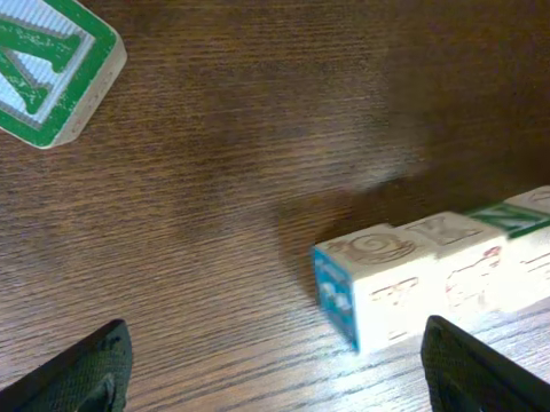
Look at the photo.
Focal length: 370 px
### the spot at 12,318 or the cube @ 15,63 nearer to camera
The cube @ 15,63

### Looking at this photo, what's the depth of the spot at 363,288?
About 11.3 cm

### depth of the spot at 503,240
About 12.8 cm

### What distance separates the spot at 511,314 from the camera?
About 18.2 cm

### what's the real distance the spot at 317,80 to the cube @ 15,63
About 8.5 cm

